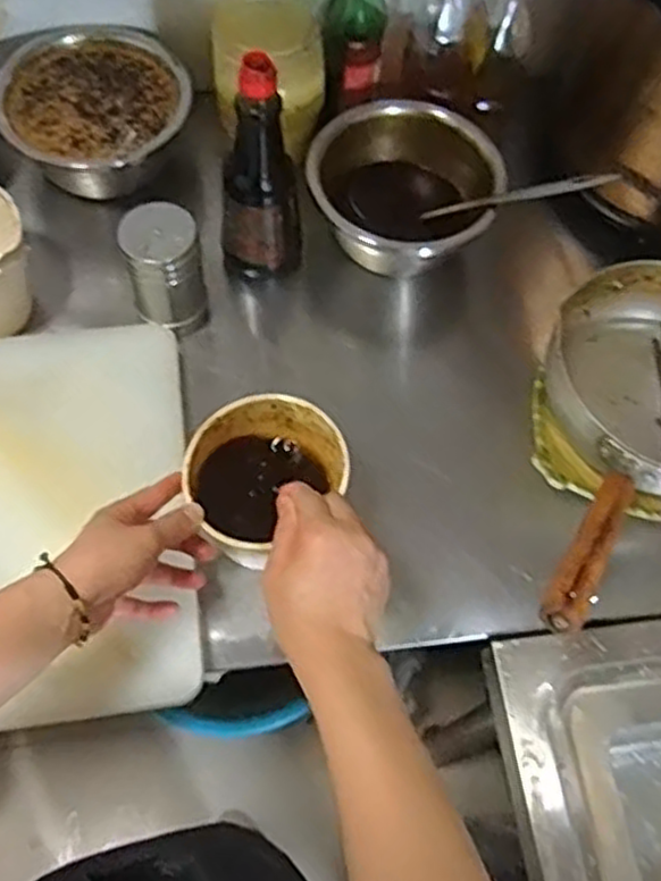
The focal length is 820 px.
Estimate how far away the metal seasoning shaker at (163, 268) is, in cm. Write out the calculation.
Opposite edges: (150, 201), (184, 335)
Physical span ≈ 11.6 cm
Apparent span = √((184 - 150)² + (335 - 201)²) = 138 px
Distance = focal length · physical span / apparent span = 820 · 11.6 / 138 = 68.9 cm
